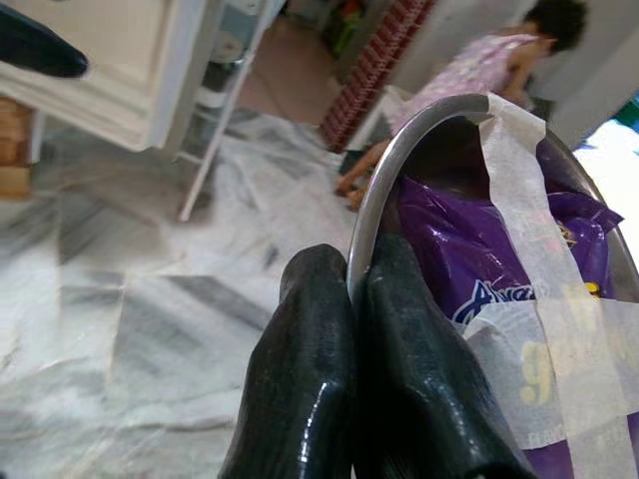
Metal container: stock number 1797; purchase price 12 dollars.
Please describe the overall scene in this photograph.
Dark, glossy gripper fingers hold the rim of a round metal container with a purple packet inside and strips of pale tape across it. Below is a pale, marble-patterned floor, with a white piece of furniture or equipment at the upper left. In the blurred background, a person with dark hair and a pink patterned garment is near the upper right.
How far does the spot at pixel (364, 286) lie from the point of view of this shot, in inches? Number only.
3.1
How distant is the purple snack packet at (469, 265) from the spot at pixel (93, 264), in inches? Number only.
41.0
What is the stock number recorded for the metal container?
The stock number of the metal container is 1797.
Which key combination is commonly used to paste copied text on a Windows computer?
The combination commonly used to paste copied text on a Windows computer is Ctrl+V.
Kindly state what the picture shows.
The picture shows a gripper grasping the rim of a taped metal container holding a purple packet, above a pale marble-patterned floor with a person in the background.
